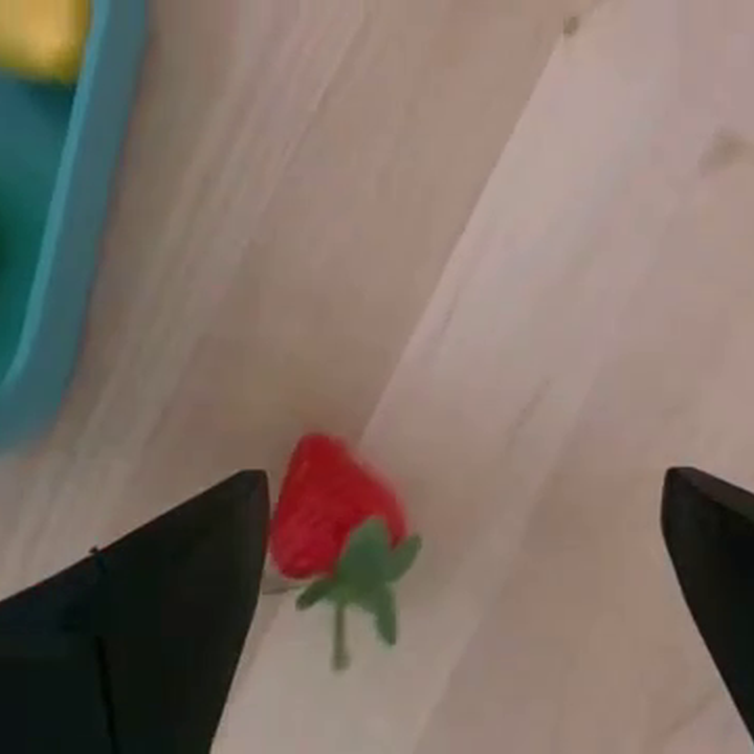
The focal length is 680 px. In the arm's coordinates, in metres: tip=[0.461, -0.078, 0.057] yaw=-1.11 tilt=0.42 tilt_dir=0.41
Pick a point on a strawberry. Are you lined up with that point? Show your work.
Strawberry: at (323, 509)
Spot straight below the gripper: (436, 468)
Offset right in the image ≈ -0.026 m
Offset up in the image ≈ -0.007 m
Image right, in the arm's axes = (cos(yaw), sin(yaw)) = (cos(-1.11), sin(-1.11)) = (0.445, -0.896)
Image up, in the arm's axes = (-sin(yaw), cos(yaw)) = (0.896, 0.445)
Move = offset right · image right + offset up · image up = -0.026 · (0.445, -0.896) + (-0.007) · (0.896, 0.445) = (-0.018, 0.020) m
Target = tip + move = (0.461, -0.078) + (-0.018, 0.020) = (0.443, -0.058) m
Length of the move = √((-0.018)² + 0.020²) = 0.027 m
Lined up (within 0.02 m)? 0.027 ≥ 0.02, so no
